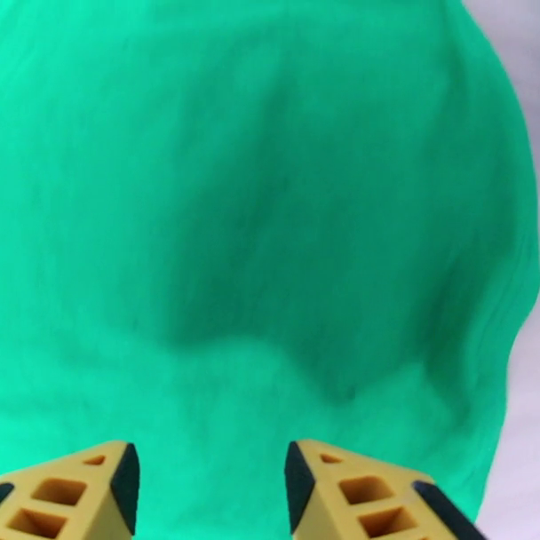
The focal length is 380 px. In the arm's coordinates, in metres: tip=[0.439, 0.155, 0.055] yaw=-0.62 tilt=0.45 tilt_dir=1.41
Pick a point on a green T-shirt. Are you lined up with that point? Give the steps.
Green T-shirt: pixel (220, 222)
Spot straight below the gripper: (248, 402)
Offset right in the picture ~ -0.010 m
Offset up in the picture ~ 0.063 m
Picture right, in the arm's axes = (cos(yaw), sin(yaw)) = (cos(-0.62), sin(-0.62)) = (0.814, -0.581)
Picture up, in the arm's axes = (-sin(yaw), cos(yaw)) = (0.581, 0.814)
Move = offset right * picture right + offset up * picture up = -0.010 * (0.814, -0.581) + 0.063 * (0.581, 0.814) = (0.028, 0.057) m
New position = tip + move = (0.439, 0.155) + (0.028, 0.057) = (0.467, 0.212) m
Distance to move = sqrt(0.028**2 + 0.057**2) = 0.064 m
Lined up (within 0.02 m)? 0.064 >= 0.02, so no
